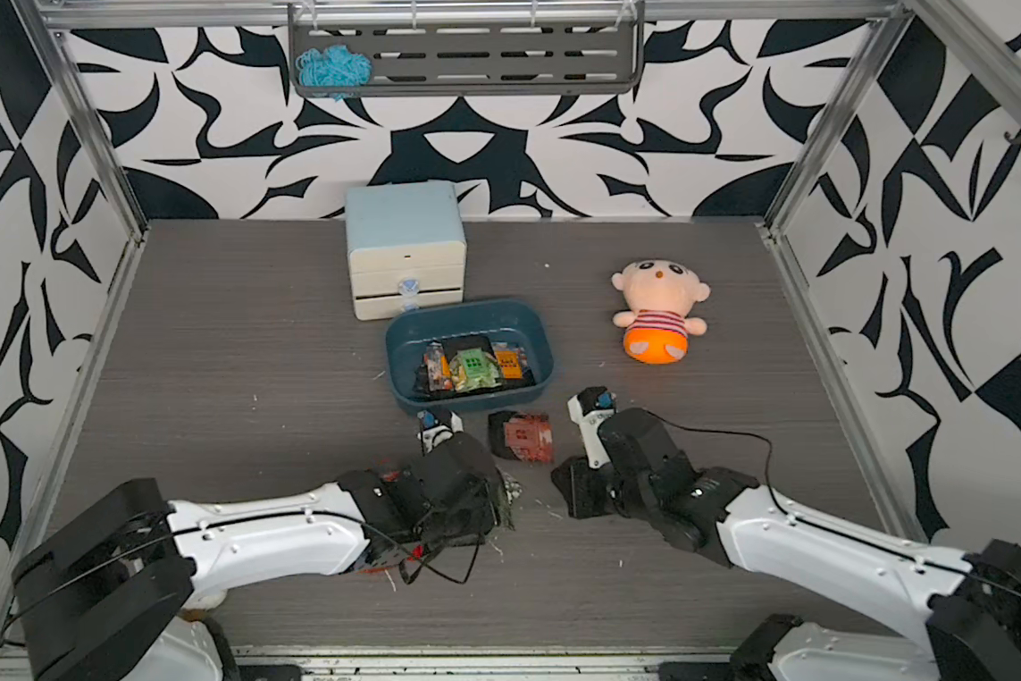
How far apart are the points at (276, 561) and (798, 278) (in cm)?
107.1
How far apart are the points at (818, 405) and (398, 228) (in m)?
0.677
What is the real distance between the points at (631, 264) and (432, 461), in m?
0.576
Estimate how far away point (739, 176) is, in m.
1.195
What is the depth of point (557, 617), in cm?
81.2
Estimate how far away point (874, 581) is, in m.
0.486
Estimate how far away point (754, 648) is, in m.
0.668
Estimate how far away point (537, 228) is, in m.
1.263
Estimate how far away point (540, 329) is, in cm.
100.7
